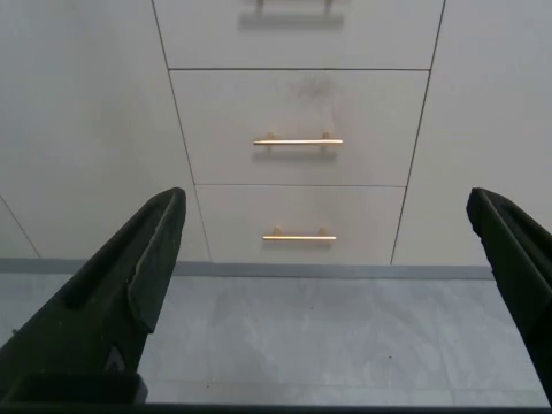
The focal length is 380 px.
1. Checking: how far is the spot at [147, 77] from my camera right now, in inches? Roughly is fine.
The spot at [147, 77] sits about 24 in away.
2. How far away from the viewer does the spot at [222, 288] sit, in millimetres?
Roughly 944 mm from the viewpoint.
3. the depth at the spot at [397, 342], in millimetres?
Somewhere near 821 mm.
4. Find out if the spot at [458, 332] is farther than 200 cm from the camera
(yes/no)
no
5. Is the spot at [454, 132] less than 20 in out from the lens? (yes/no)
no
